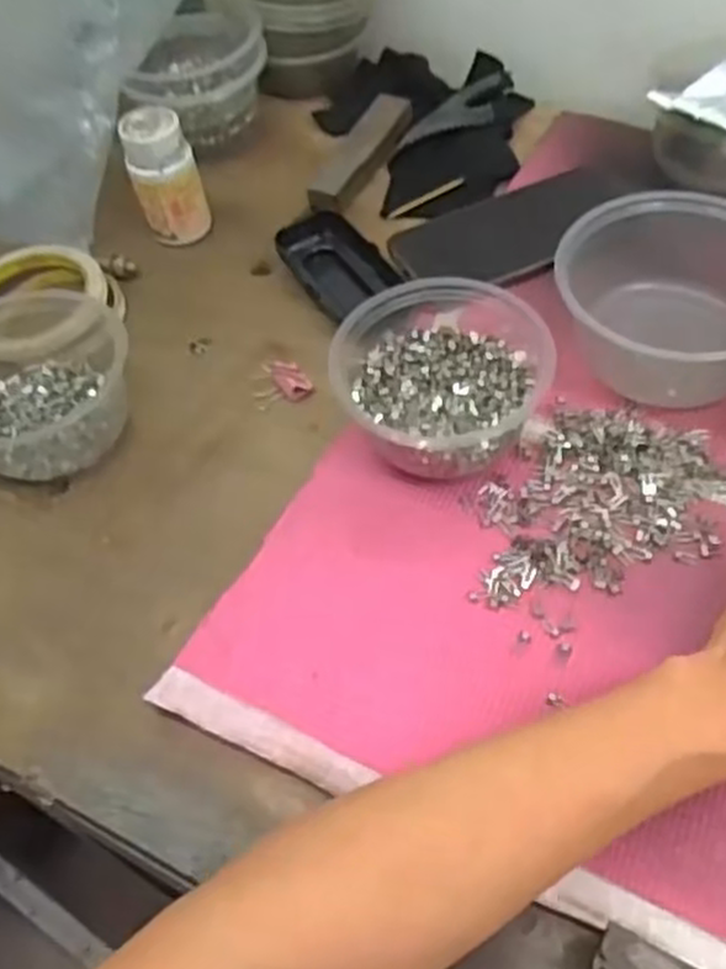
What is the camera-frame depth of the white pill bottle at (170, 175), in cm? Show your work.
Edge pixels: (143, 105), (185, 245)
Physical size across the view ≈ 10.0 cm
Size in the image = √((185 − 143)² + (245 − 105)²) = 146 px
Focal length ≈ 890 px
Distance from the camera = focal length × physical size ÷ size in the image = 890 × 10.0 ÷ 146 = 61.0 cm
